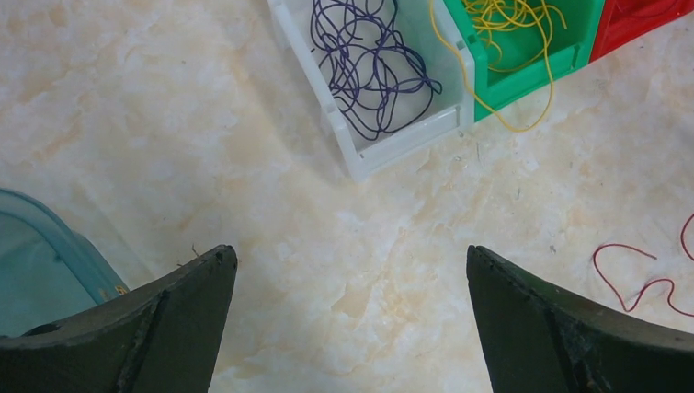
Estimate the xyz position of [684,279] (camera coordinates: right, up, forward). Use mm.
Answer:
(339, -83, 390)

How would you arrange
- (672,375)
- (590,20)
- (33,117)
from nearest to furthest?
(672,375) < (590,20) < (33,117)

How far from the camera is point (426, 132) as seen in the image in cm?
33.9

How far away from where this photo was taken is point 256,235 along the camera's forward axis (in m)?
0.364

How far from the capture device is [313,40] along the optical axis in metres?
0.372

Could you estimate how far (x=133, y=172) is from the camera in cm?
35.9

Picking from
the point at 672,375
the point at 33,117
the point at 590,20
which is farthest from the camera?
the point at 33,117

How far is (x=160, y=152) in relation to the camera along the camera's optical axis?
0.362m

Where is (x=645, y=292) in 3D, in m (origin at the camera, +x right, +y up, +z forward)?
(0.297, -0.095, 0.387)

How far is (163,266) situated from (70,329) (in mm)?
307

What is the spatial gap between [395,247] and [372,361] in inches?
4.25

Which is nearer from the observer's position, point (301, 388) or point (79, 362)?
point (79, 362)

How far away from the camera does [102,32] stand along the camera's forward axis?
0.363 metres

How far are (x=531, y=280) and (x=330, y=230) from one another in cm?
27.0

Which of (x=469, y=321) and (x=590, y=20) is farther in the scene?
(x=469, y=321)

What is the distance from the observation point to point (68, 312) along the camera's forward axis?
34.8 cm

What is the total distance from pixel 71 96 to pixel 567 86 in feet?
1.542

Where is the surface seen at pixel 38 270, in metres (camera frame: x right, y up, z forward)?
(-0.273, -0.065, 0.348)

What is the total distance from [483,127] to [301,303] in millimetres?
240

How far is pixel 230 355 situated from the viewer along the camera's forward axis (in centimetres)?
35.7

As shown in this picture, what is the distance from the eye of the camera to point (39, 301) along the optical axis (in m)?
0.347

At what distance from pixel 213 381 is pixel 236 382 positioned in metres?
0.021

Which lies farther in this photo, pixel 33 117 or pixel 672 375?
pixel 33 117
